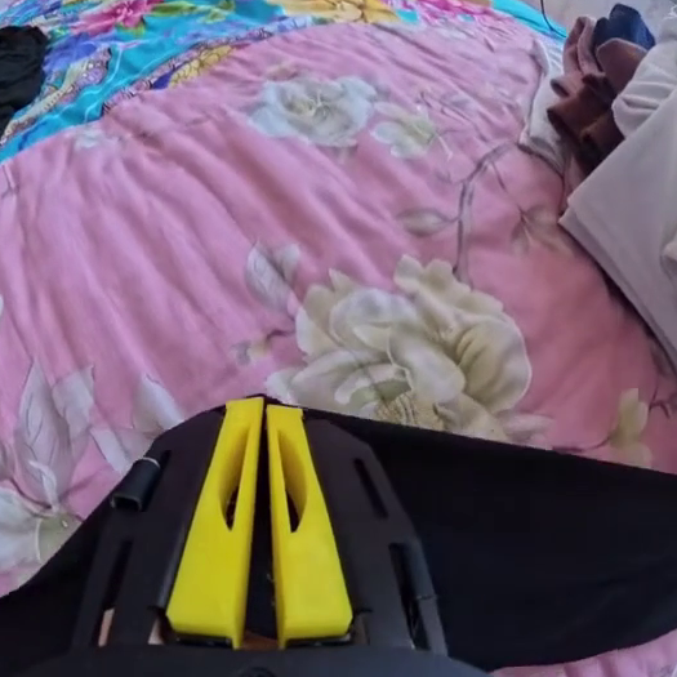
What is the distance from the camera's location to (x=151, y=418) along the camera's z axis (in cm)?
21.2

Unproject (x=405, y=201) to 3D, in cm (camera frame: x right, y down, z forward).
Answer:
(5.8, -11.4, 29.8)

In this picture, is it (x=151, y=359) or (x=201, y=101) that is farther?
(x=201, y=101)

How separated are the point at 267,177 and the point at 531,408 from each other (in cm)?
27.1

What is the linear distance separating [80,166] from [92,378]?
0.733 feet

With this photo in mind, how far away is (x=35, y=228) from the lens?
0.803ft

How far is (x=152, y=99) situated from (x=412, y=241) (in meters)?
0.329

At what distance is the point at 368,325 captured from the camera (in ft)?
0.851

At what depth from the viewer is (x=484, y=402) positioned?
9.86 inches

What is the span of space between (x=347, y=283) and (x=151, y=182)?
0.188 metres

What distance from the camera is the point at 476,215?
0.307 meters

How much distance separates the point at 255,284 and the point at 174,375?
0.086m

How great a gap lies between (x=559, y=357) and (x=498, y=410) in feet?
0.251

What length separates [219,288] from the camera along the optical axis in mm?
248

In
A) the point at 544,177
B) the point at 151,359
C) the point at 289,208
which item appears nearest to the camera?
the point at 151,359

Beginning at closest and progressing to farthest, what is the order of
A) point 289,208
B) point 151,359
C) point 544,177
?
point 151,359 → point 289,208 → point 544,177

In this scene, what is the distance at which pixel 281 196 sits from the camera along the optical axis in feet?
0.920

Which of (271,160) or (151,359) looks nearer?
(151,359)

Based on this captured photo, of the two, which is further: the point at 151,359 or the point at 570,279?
the point at 570,279

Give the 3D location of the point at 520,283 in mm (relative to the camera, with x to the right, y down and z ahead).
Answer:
(153, -50, 291)

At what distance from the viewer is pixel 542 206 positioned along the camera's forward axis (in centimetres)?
33.1

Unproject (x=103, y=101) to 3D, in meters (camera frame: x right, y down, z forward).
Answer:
(-0.267, -0.309, 0.340)

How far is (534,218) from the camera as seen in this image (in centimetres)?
32.3
